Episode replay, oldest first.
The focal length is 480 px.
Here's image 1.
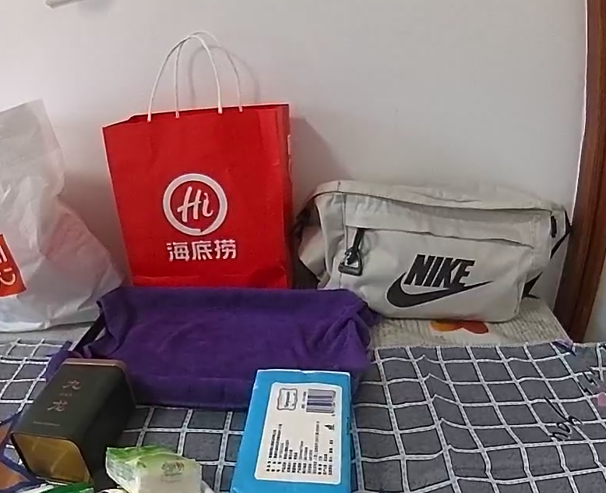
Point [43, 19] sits 0.629 meters from the camera.
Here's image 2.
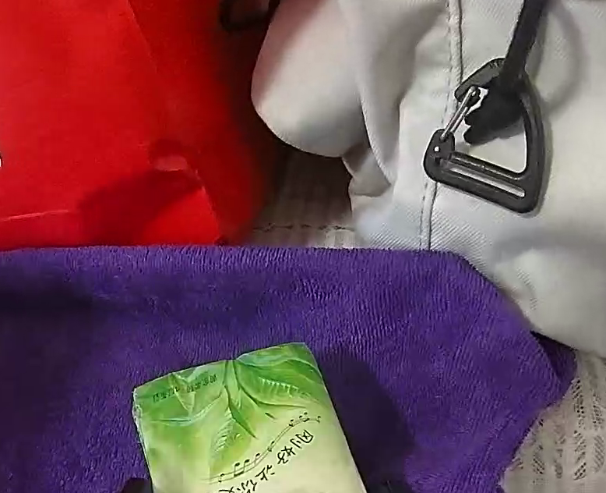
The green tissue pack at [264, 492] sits 0.097 meters from the camera.
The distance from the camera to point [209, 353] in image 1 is 0.562 meters.
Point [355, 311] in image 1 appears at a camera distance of 0.580 meters.
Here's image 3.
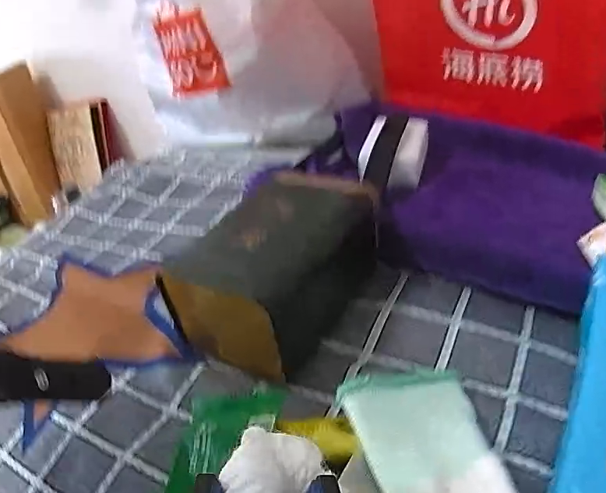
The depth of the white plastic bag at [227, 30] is 0.417 meters.
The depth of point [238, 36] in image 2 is 0.175 meters.
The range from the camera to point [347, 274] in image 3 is 0.281 meters.
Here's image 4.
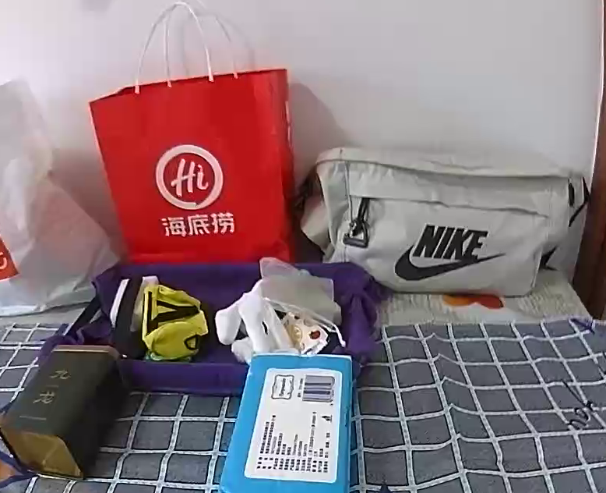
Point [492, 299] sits 0.599 meters from the camera.
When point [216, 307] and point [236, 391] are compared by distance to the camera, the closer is point [236, 391].
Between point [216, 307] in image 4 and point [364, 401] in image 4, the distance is 0.237 meters.
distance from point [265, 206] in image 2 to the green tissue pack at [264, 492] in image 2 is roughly 0.140 meters
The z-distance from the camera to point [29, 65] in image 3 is 0.861 meters.
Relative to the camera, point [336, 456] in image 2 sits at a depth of 0.104 meters.
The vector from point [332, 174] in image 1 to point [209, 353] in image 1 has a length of 0.332 meters.
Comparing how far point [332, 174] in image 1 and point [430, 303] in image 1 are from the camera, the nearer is point [430, 303] in image 1.
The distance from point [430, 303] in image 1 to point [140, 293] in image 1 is 0.401 meters.
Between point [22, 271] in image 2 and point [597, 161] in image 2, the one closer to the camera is point [597, 161] in image 2.
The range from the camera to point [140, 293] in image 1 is 0.652 meters.
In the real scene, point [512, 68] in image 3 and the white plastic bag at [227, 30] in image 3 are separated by 0.260 meters, point to point.
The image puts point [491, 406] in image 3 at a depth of 0.224 meters.
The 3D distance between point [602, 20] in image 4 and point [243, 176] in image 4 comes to 0.600 meters.
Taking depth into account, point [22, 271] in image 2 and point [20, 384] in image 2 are 0.047 meters apart.
